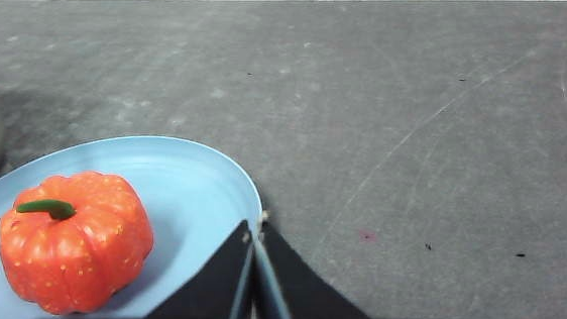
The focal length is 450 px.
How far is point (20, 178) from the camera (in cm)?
33.1
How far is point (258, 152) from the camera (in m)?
0.381
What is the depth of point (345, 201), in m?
0.324
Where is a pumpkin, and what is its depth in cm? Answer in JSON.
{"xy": [76, 239], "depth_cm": 23.0}
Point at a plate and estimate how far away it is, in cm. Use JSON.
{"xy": [195, 181], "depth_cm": 34.2}
